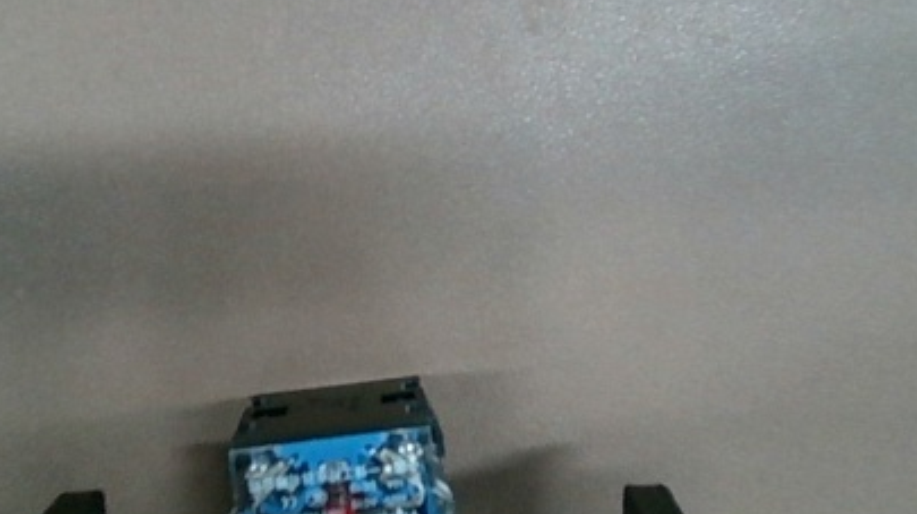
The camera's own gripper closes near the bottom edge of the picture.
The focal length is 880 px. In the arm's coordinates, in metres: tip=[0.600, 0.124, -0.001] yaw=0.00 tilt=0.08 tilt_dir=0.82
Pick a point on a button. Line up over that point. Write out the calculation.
Button: at (336, 510)
Going straight down, the gripper lands at: (366, 503)
Gap right in the picture ≈ -0.005 m
Gap up in the picture ≈ 0.009 m
Picture right, in the arm's axes = (cos(yaw), sin(yaw)) = (cos(0.00), sin(0.00)) = (1.000, 0.000)
Picture up, in the arm's axes = (-sin(yaw), cos(yaw)) = (0.000, 1.000)
Move = gap right × picture right + gap up × picture up = -0.005 × (1.000, 0.000) + 0.009 × (0.000, 1.000) = (-0.005, 0.009) m
New position = tip + move = (0.600, 0.124) + (-0.005, 0.009) = (0.595, 0.133) m
Length of the move = √((-0.005)² + 0.009²) = 0.010 m
Lined up already (within 0.02 m)? 0.010 < 0.02, so yes
